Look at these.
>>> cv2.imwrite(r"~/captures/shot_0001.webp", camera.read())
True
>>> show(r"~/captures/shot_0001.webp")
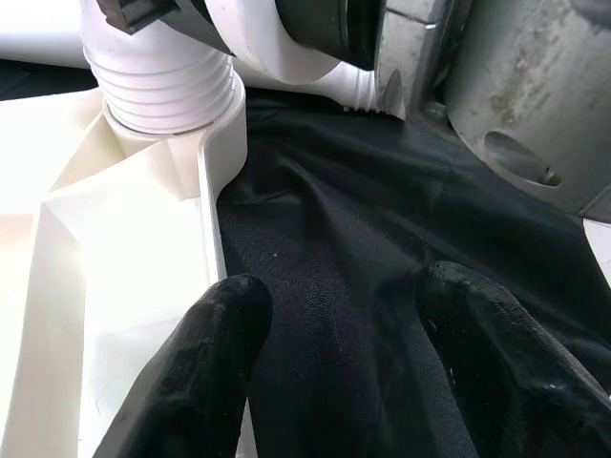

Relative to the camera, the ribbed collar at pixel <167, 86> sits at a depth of 130 mm.
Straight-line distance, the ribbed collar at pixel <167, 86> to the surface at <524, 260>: 151 mm.
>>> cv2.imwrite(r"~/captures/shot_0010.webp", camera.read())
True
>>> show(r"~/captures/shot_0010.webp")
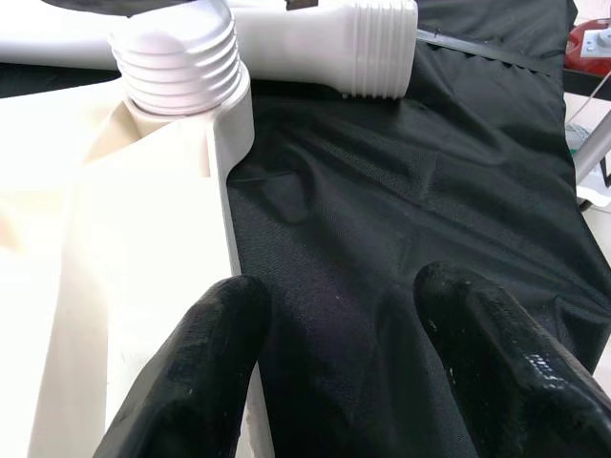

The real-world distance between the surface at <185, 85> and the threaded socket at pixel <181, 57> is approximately 9 mm.
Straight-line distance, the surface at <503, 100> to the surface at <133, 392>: 220 mm.
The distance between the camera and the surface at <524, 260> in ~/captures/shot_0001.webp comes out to 158 mm.
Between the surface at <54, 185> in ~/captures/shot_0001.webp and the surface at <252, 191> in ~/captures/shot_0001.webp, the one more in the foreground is the surface at <54, 185> in ~/captures/shot_0001.webp.
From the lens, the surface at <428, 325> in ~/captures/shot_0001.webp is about 96 mm away.
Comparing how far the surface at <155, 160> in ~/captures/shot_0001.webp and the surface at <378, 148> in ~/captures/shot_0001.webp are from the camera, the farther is the surface at <378, 148> in ~/captures/shot_0001.webp.
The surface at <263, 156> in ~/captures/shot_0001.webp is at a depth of 186 mm.
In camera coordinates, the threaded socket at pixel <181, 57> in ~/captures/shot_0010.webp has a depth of 120 mm.
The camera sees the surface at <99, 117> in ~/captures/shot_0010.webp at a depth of 141 mm.
